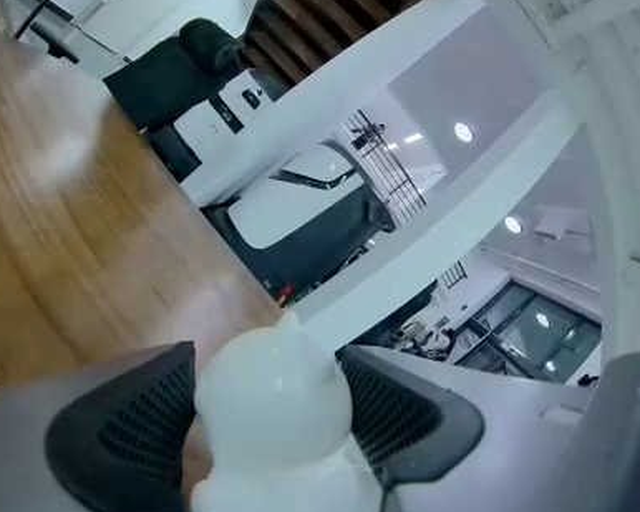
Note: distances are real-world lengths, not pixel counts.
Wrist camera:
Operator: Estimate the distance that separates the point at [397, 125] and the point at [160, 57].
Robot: Approximately 6.231 m.
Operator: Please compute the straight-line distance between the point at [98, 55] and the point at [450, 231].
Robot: It's about 4.010 m.
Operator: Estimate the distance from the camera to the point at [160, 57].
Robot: Roughly 0.648 m.
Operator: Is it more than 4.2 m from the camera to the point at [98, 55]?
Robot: no
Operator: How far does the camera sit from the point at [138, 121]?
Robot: Looks like 0.572 m.
